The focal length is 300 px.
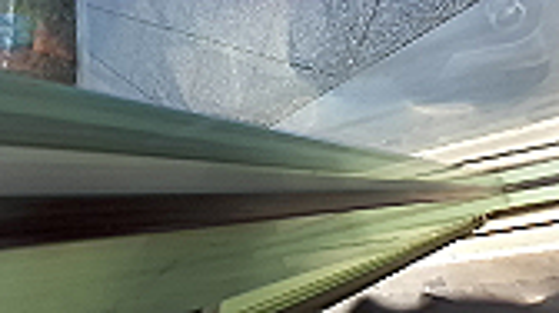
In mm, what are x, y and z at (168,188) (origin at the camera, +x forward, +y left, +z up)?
(145, 53, -15)

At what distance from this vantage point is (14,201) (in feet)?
0.340

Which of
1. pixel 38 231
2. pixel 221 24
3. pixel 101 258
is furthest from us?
pixel 221 24

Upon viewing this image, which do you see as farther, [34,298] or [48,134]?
[48,134]

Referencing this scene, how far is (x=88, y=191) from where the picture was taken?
0.121 metres

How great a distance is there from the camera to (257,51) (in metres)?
1.228

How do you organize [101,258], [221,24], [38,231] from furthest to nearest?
1. [221,24]
2. [101,258]
3. [38,231]

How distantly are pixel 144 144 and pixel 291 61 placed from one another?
1065 millimetres

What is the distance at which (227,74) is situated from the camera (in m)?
1.342

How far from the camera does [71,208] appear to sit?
11.4 cm

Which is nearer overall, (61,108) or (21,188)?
(21,188)

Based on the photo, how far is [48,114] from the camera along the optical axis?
0.463 ft

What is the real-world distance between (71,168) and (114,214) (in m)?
0.029

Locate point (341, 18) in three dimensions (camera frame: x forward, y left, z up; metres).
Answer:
(1.028, -0.212, 0.473)

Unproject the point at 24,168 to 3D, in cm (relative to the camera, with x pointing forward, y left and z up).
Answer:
(11.7, 9.9, -0.5)

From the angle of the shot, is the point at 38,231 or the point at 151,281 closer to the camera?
the point at 38,231

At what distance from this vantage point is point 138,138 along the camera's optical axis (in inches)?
6.37

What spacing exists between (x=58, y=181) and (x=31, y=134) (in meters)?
0.030

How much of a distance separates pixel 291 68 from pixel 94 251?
43.90 inches

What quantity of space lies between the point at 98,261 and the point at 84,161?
4.4cm

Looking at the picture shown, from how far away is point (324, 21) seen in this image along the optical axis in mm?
1061

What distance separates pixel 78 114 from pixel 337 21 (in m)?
1.039

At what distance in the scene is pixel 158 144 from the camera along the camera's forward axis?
0.539 feet
